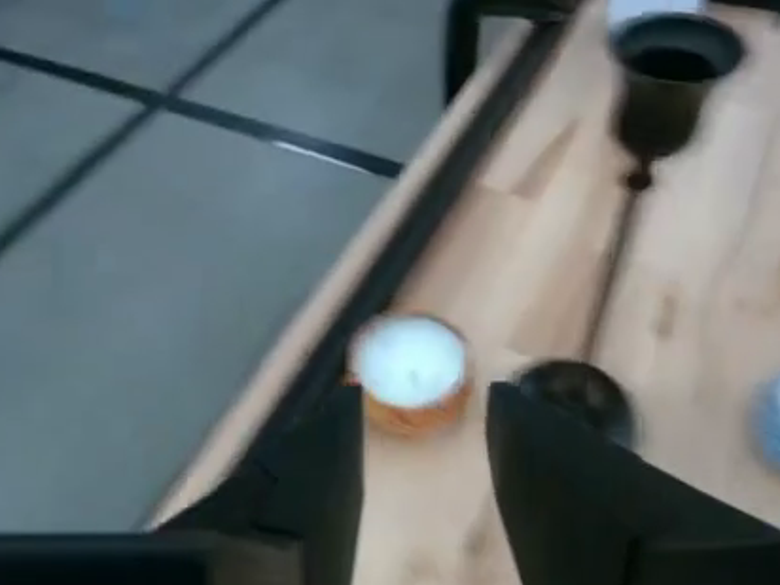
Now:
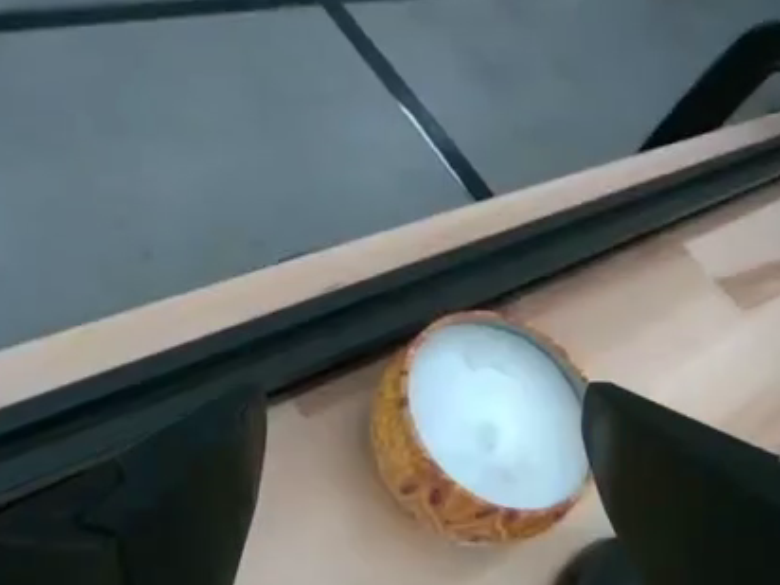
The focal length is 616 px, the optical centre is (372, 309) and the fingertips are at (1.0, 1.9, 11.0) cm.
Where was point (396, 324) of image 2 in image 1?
[340, 349]
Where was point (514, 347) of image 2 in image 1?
[403, 322]
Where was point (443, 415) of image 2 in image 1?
[387, 381]
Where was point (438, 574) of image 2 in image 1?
[436, 453]
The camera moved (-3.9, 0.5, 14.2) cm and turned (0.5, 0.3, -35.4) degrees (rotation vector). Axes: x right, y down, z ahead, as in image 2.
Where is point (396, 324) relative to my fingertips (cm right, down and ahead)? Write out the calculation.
Match in image 1: (340, 349)
Lens distortion: small
With the camera's turn undone = (340, 349) rotated by (-0.5, -0.3, 35.4) degrees = (318, 327)
Shift in x = 318 - 396 = -78 px
Pixels from centre = 318 - 372 = -54 px
Depth = (focal length * move right - pixels from centre * move ahead) / shift = (616 * (-3.9) - (-54) * 14.2) / (-78) = (-2402.4 - (-766.8)) / (-78) = -1635.6 / (-78) = 21.0 cm
Right of the camera = (x - centre x) * depth / focal length = (396 - 372) * 21.0 / 616 = 0.8 cm
Down from the camera = (y - centre y) * depth / focal length = (324 - 309) * 21.0 / 616 = 0.5 cm
From the fingertips = (right, down, depth) - fingertips = (0.8, 0.5, 21.0) - (1.0, 1.9, 11.0) = (-0.2, -1.4, 10.0) cm
Between the fingers? no
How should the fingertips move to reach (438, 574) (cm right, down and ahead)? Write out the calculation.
Match in image 1: (436, 453)
Lens distortion: small
With the camera's turn undone = (436, 453) rotated by (-0.5, -0.3, 35.4) degrees = (336, 468)
Shift in y = 468 - 574 = -106 px
Pixels from centre = 468 - 309 = 159 px
Depth = (focal length * move down - pixels from centre * move ahead) / shift = (616 * 0.5 - 159 * 14.2) / (-106) = (308 - 2257.8) / (-106) = -1949.8 / (-106) = 18.4 cm
Right of the camera = (x - centre x) * depth / focal length = (438 - 372) * 18.4 / 616 = 2.0 cm
Down from the camera = (y - centre y) * depth / focal length = (574 - 309) * 18.4 / 616 = 7.9 cm
From the fingertips = (right, down, depth) - fingertips = (2.0, 7.9, 18.4) - (1.0, 1.9, 11.0) = (1.0, 6.0, 7.4) cm
Between the fingers? no
